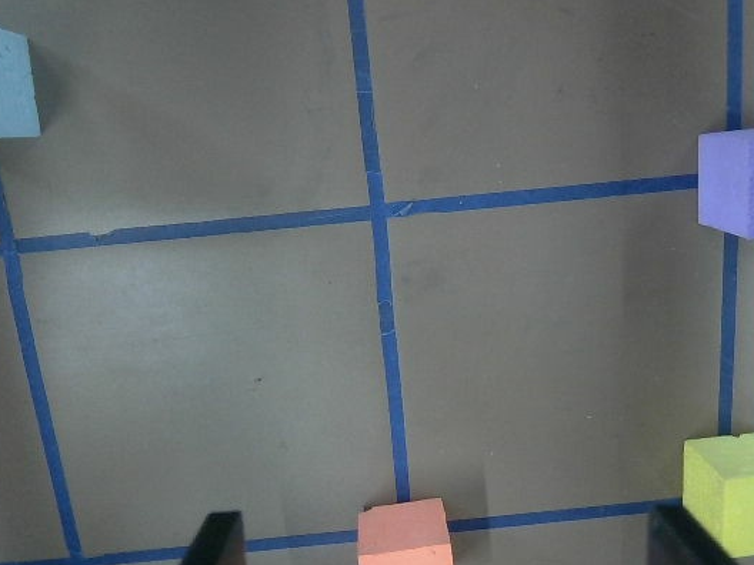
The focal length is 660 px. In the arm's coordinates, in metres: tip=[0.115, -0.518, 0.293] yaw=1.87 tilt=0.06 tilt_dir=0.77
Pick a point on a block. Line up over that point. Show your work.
Block: pixel (750, 487)
Going straight down, the gripper lands at: (400, 299)
Error right in the image ≈ 0.220 m
Error up in the image ≈ -0.119 m
Image right, in the arm's axes = (cos(yaw), sin(yaw)) = (cos(1.87), sin(1.87)) = (-0.295, 0.956)
Image up, in the arm's axes = (-sin(yaw), cos(yaw)) = (-0.956, -0.295)
Move = error right × image right + error up × image up = 0.220 × (-0.295, 0.956) + (-0.119) × (-0.956, -0.295) = (0.049, 0.245) m
Goal = tip + move = (0.115, -0.518) + (0.049, 0.245) = (0.164, -0.273) m
Length of the move = √(0.049² + 0.245²) = 0.250 m
Lined up before moving (within 0.02 m)? 0.250 ≥ 0.02, so no
